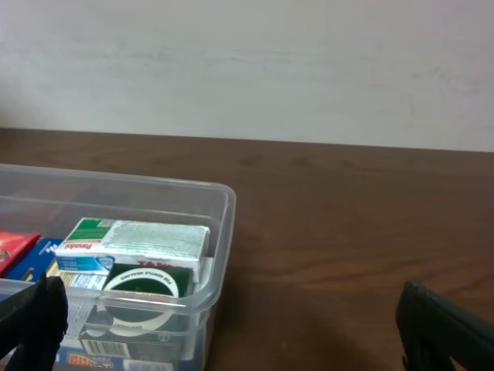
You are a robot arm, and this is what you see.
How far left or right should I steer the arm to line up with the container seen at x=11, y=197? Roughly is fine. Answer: Left: 21 centimeters.
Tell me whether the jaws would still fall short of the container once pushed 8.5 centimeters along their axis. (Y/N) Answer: Y.
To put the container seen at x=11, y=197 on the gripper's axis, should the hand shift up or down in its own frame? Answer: Down.
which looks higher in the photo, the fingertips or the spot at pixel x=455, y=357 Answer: The fingertips.
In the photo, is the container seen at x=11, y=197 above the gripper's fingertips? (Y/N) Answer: Y.
